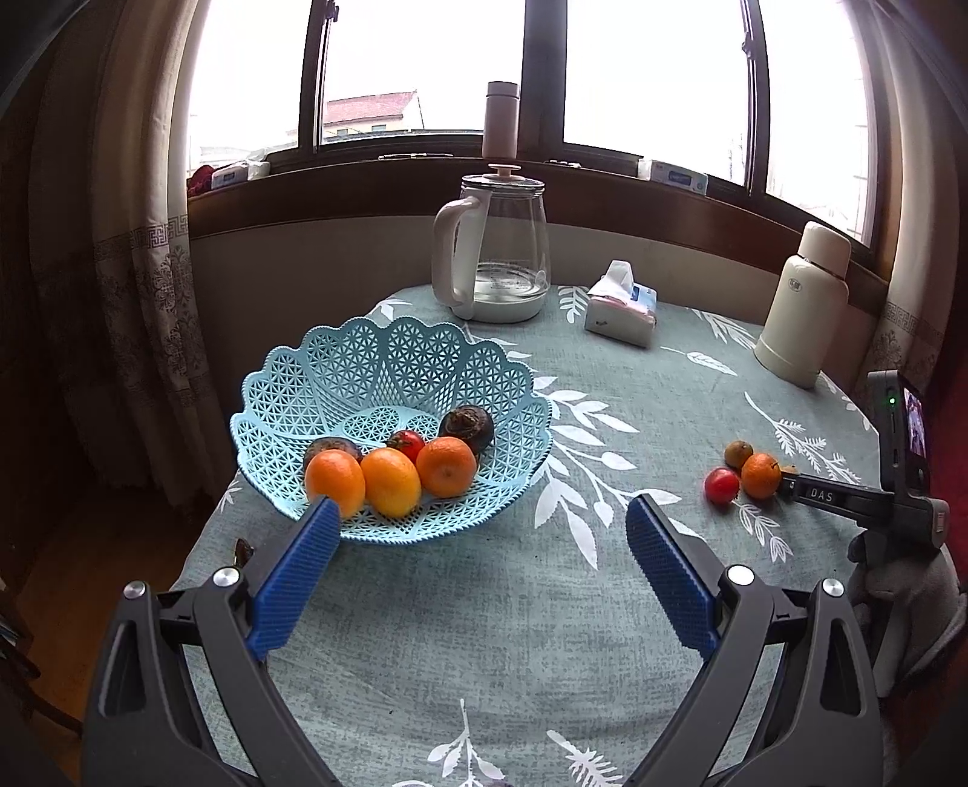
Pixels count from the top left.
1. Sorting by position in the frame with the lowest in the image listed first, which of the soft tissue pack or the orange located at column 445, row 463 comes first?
The orange.
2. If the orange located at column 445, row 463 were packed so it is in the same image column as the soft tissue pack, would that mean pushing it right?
Yes.
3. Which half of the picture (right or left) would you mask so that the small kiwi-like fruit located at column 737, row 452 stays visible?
Left.
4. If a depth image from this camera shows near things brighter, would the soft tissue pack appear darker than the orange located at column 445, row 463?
Yes.
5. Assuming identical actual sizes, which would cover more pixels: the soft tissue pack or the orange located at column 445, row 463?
The orange.
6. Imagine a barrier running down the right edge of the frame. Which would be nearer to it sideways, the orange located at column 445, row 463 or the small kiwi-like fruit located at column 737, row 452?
The small kiwi-like fruit.
